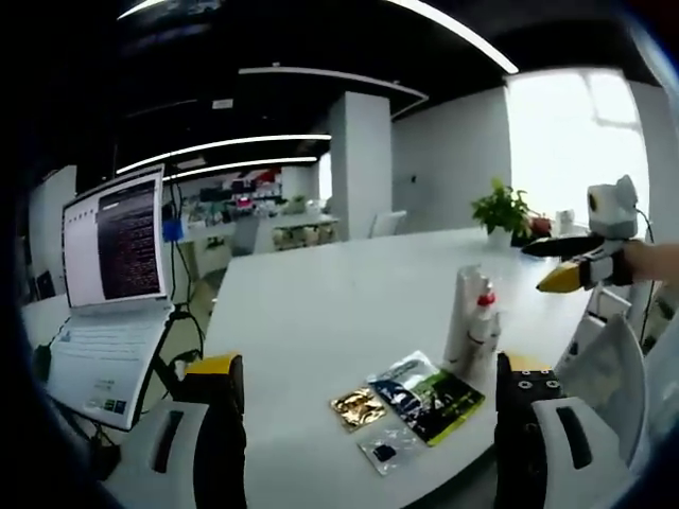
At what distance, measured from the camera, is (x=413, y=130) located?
3.08m

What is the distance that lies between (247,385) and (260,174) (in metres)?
5.53

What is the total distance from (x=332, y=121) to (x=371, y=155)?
0.83 metres

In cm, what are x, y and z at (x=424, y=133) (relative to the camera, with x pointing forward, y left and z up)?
(288.9, -94.7, 192.1)

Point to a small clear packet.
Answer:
(384, 451)

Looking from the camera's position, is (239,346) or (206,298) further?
(206,298)

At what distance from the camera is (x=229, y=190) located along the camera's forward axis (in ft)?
13.76

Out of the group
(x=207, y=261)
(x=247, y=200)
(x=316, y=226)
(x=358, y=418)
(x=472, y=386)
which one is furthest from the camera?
(x=247, y=200)

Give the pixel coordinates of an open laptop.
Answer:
[106, 276]

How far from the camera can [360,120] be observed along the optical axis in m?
2.53

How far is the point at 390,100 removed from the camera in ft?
8.86

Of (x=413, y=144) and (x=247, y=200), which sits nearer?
(x=413, y=144)

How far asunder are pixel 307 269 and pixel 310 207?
422.7 centimetres

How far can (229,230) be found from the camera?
222.5cm

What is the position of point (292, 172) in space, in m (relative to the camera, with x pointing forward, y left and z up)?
(5.341, 1.812, 2.313)

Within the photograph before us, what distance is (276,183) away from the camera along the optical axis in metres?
5.03

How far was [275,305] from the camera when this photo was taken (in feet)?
1.87

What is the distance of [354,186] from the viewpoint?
278.8 cm

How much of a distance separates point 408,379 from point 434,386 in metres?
0.04
